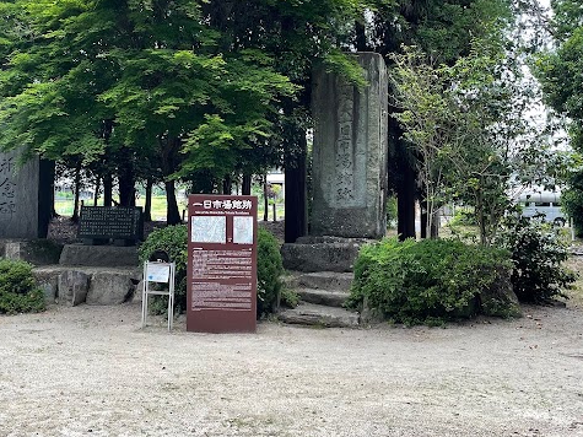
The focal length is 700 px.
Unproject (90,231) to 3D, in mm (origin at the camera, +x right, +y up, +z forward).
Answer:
(-3744, -242, 12836)

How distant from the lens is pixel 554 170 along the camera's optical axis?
33.6 ft

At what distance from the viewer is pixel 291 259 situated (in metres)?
11.8

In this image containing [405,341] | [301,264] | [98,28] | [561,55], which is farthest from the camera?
[561,55]

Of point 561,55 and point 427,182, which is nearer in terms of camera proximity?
point 427,182

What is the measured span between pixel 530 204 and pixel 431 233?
2.05m

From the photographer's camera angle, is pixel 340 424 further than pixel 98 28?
No

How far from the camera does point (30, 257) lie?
39.6 feet

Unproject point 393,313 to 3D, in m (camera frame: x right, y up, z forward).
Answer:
(1.31, -1.23, 9.41)

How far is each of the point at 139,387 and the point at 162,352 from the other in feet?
5.12

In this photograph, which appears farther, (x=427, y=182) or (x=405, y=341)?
(x=427, y=182)

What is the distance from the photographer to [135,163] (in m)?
14.3

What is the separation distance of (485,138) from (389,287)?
2.79 meters

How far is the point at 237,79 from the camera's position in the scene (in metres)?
10.1

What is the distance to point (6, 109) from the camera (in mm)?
10690

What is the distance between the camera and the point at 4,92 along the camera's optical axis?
1182 cm

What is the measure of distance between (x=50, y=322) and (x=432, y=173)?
6.06m

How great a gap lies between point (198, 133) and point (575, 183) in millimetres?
14760

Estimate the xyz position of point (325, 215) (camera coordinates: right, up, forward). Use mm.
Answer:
(572, 59, 12138)

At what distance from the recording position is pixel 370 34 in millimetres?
15125

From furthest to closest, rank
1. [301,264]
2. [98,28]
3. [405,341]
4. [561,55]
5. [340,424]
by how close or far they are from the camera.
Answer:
1. [561,55]
2. [301,264]
3. [98,28]
4. [405,341]
5. [340,424]

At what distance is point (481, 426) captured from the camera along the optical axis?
506cm

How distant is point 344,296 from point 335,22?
495 cm
